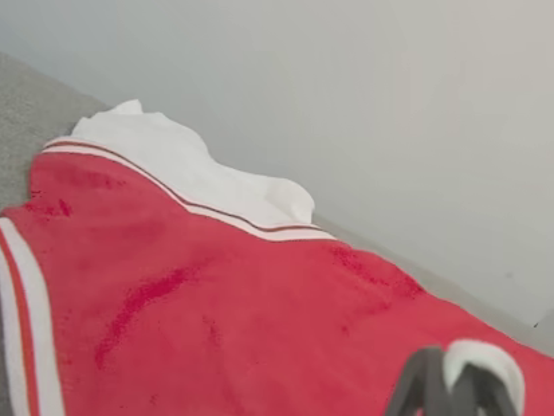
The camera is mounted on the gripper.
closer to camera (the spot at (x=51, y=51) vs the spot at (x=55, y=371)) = spot at (x=55, y=371)
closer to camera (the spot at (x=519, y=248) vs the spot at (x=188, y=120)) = spot at (x=188, y=120)
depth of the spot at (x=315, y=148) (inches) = 26
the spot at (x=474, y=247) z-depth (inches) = 30
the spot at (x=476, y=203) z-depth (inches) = 29
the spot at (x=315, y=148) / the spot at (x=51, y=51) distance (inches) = 9
